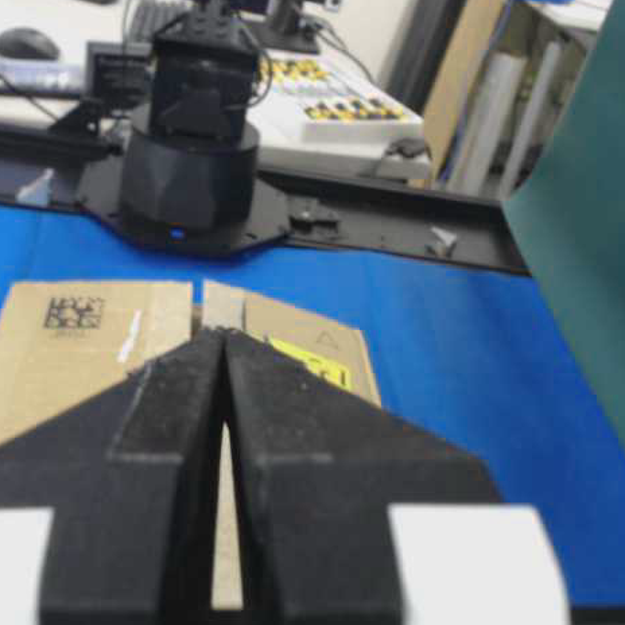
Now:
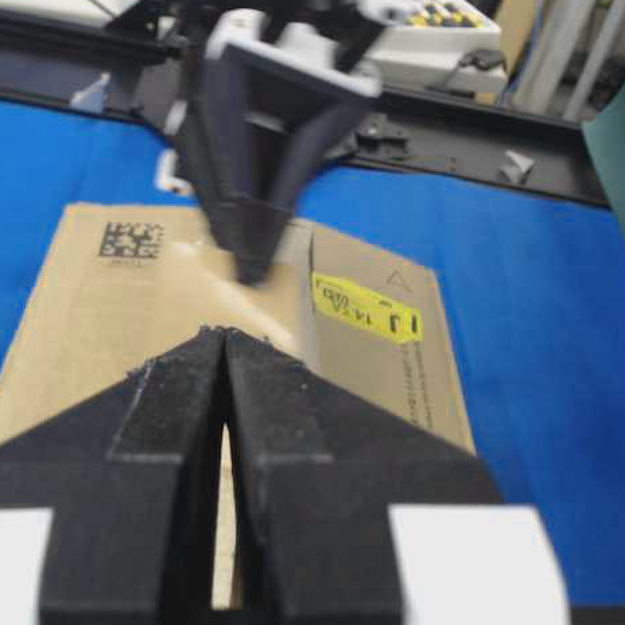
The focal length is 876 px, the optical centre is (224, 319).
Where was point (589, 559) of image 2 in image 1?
hidden
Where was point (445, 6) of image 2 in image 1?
[369, 101]
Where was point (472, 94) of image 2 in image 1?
[403, 181]
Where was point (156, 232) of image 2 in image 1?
[98, 304]
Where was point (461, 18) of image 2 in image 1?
[385, 111]
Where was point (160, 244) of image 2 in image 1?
[102, 315]
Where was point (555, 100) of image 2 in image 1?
[486, 186]
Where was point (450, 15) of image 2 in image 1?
[375, 109]
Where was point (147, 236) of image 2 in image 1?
[89, 308]
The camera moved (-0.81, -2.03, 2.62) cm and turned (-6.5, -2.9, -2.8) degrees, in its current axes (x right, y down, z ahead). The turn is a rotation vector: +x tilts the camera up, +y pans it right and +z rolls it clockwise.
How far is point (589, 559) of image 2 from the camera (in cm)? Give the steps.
Match in image 1: hidden, so can't triangulate
Depth by eye ≈ 48.7 cm
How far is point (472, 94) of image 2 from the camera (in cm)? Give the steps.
Match in image 1: (403, 181)
Lens distortion: small
With the camera's turn undone = (403, 181) rotated by (6.5, 2.9, 2.8) degrees = (464, 85)
Parallax in y = 85 − 94 = -9 px, too small to triangulate
Depth by eye ≈ 122.6 cm
